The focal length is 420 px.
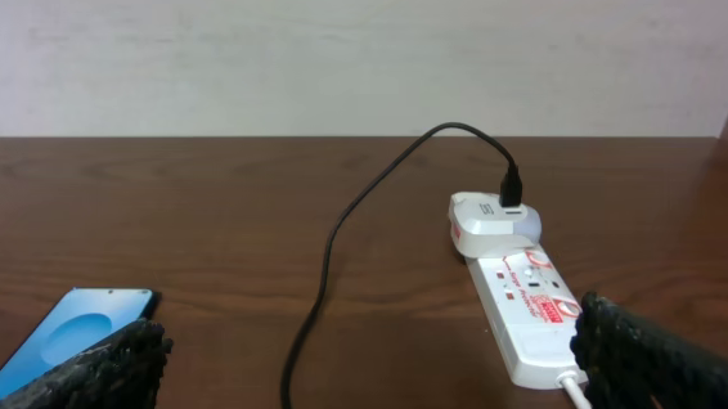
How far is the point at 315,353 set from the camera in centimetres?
29.4

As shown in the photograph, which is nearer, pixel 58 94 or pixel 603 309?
pixel 603 309

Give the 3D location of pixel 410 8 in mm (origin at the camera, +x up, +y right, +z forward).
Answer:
(252, 60, 528)

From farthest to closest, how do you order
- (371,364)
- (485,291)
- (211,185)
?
1. (211,185)
2. (485,291)
3. (371,364)

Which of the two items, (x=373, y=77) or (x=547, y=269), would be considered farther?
(x=373, y=77)

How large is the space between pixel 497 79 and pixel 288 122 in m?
0.298

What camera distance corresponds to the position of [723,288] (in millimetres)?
354

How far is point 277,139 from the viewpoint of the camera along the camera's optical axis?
1.965ft

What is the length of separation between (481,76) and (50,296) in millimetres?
542

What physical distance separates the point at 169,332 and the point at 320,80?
385mm

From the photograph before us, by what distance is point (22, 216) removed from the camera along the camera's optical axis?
16.65 inches

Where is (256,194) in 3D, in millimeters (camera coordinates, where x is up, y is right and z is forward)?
(11, -122, 471)

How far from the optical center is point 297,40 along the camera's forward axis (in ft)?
1.781

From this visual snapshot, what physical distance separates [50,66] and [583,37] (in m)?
0.717

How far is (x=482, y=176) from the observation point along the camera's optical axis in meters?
0.517

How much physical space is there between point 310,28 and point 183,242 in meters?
0.319

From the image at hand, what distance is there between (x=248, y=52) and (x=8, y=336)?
0.402 meters

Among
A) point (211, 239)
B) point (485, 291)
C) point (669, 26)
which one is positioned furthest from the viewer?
point (669, 26)

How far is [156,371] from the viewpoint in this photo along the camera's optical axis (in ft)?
0.300

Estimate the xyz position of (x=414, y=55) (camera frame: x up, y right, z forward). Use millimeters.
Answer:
(200, 68, 558)

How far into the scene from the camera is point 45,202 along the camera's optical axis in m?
0.447

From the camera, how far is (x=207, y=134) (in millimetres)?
603
